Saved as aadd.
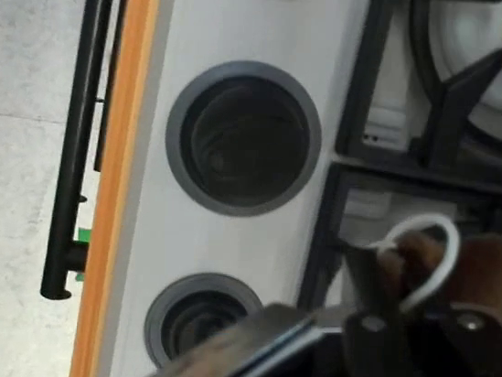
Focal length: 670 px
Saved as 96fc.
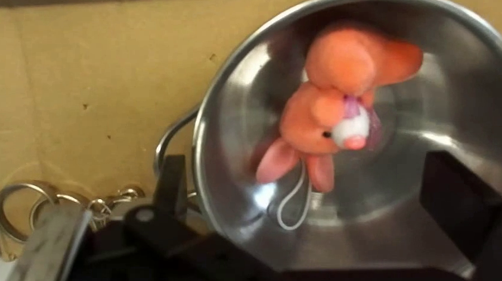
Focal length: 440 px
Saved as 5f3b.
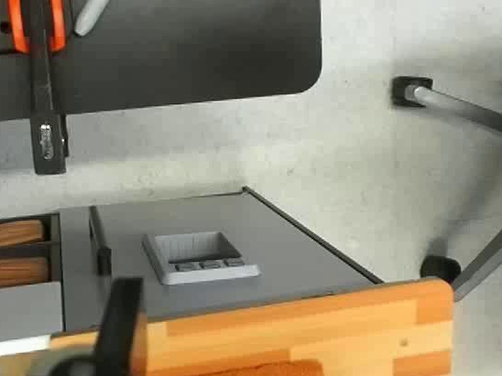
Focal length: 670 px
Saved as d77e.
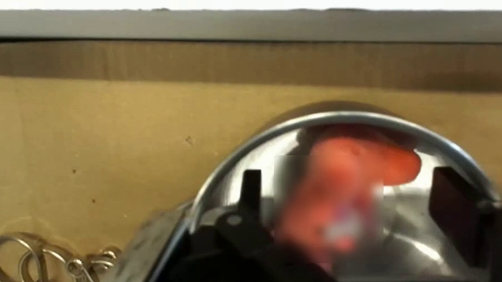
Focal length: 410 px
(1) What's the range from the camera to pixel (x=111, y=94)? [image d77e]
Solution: 8.5 in.
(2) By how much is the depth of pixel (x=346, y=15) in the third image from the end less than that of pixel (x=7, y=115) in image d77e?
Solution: 2.0 in.
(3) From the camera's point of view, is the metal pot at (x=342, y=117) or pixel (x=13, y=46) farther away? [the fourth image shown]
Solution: Pixel (x=13, y=46).
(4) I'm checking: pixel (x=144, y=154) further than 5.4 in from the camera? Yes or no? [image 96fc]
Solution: Yes.
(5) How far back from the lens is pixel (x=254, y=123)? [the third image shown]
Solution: 47.0 in.
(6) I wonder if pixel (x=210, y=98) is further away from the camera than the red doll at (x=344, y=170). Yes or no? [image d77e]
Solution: Yes.
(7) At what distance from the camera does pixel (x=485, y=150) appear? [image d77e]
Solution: 7.1 in.
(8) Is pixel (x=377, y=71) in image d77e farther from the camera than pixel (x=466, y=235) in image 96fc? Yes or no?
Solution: Yes.
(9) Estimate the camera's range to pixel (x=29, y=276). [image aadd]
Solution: 33.7 in.
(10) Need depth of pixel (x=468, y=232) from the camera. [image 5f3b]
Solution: 53.2 in.
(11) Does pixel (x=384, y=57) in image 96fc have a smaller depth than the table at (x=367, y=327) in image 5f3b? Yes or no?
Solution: Yes.
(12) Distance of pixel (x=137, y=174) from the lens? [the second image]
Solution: 8.7 in.
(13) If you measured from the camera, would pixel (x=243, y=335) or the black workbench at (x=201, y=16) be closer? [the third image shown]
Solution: The black workbench at (x=201, y=16).
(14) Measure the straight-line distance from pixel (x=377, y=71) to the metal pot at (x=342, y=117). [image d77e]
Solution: 1.9 in.
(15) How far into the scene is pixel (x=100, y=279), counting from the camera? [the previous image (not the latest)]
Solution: 29.1 in.
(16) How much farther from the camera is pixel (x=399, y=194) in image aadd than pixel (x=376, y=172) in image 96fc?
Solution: 1.8 in.
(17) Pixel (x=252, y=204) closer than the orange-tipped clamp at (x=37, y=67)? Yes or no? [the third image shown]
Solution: No.
